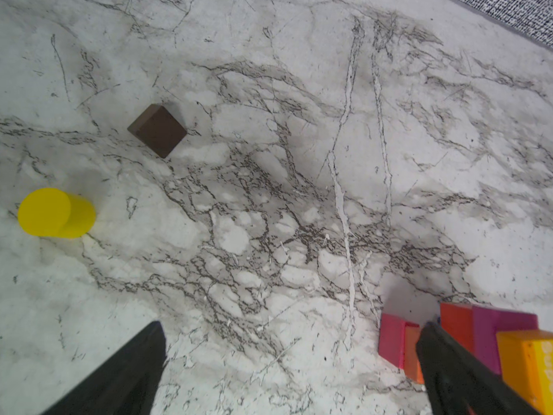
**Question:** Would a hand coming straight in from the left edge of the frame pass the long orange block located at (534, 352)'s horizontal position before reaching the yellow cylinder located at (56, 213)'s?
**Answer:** no

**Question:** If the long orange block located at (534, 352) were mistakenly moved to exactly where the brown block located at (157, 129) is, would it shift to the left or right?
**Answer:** left

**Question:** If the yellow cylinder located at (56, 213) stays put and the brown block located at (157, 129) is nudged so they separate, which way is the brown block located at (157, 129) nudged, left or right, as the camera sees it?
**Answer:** right

